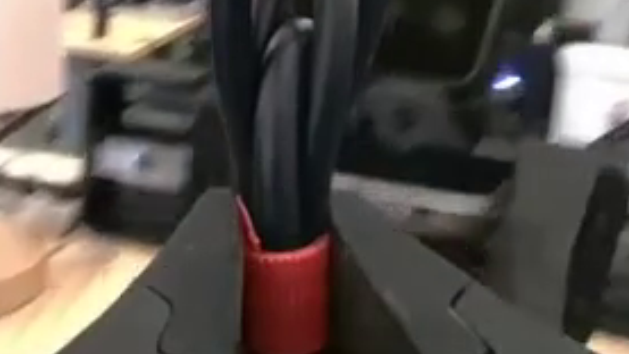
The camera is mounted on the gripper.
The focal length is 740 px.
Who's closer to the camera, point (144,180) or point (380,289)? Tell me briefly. Point (380,289) is nearer.
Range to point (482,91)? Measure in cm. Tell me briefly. About 22.9 cm.
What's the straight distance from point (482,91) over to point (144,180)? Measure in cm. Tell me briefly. Best guess: 10.7 cm.
